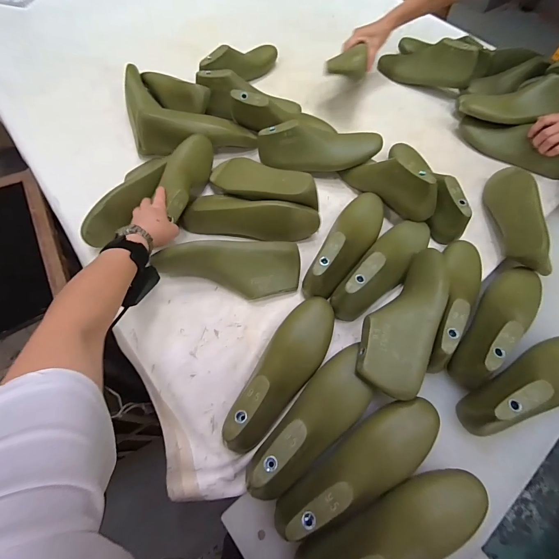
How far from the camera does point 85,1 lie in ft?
3.33

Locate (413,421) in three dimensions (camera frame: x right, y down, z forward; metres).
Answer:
(0.190, 0.201, 0.439)

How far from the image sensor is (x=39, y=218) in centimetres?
64.5

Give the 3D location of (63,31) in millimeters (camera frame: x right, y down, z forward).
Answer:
(-646, -739, 923)

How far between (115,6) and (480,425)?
60.06 inches

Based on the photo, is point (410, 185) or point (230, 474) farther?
point (410, 185)

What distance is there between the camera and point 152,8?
1086 millimetres

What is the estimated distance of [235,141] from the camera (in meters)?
0.69

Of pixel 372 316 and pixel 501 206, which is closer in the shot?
pixel 372 316

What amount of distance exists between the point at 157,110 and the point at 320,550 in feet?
2.94

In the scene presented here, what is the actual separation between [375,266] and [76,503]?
437 mm

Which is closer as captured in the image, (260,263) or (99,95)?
(260,263)

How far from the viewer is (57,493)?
0.569ft

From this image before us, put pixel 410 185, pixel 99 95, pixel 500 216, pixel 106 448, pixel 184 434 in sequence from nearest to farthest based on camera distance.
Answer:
pixel 106 448 → pixel 184 434 → pixel 410 185 → pixel 500 216 → pixel 99 95

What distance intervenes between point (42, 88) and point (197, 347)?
863 millimetres

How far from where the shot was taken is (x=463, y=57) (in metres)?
0.76

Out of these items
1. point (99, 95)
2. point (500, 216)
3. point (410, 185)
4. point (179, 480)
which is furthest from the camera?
point (99, 95)

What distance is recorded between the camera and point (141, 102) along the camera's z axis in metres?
0.74

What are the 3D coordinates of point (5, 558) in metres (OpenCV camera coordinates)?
(-0.116, 0.118, 0.131)

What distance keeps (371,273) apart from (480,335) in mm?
191

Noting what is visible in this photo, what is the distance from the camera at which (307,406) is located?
0.43 metres

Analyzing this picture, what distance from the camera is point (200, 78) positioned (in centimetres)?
74.0

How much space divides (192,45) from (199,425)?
1.17 meters
